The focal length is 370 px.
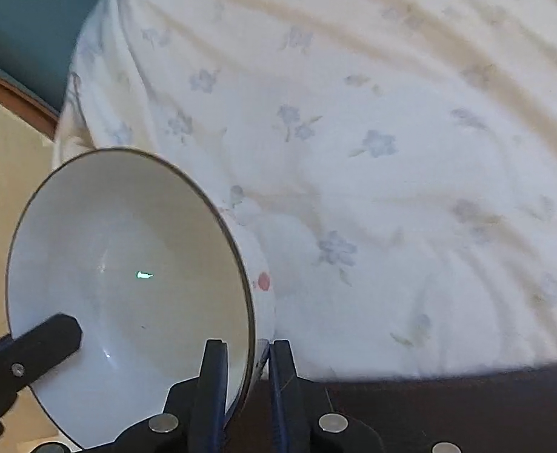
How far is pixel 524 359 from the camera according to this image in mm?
183

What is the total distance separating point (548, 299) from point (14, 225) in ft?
3.97

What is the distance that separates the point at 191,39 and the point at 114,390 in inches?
10.88

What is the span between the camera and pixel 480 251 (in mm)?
209

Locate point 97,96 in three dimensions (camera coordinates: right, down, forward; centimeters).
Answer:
(-15.5, -11.7, 28.5)

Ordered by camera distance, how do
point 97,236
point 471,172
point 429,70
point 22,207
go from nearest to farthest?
1. point 97,236
2. point 471,172
3. point 429,70
4. point 22,207

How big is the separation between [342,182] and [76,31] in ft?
1.05

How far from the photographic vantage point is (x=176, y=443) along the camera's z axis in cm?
6.7

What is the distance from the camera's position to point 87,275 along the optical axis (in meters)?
0.15

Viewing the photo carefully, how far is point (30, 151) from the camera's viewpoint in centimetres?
98.8

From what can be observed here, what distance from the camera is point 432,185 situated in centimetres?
22.6

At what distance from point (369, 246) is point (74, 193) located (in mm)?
166

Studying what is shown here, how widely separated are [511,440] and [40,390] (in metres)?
0.26

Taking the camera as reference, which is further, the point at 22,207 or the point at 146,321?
the point at 22,207

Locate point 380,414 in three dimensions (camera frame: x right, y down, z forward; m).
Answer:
(0.062, 0.108, 0.193)

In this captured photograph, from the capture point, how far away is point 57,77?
0.29m

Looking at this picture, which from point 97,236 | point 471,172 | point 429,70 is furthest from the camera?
point 429,70

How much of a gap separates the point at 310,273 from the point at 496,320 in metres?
0.12

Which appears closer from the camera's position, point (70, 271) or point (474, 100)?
point (70, 271)

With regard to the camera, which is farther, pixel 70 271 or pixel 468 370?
pixel 468 370

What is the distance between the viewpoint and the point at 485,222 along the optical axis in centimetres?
21.2

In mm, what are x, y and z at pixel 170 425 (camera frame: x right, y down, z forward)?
(-23, 43, 71)

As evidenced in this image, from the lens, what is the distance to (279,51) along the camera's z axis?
27.3cm
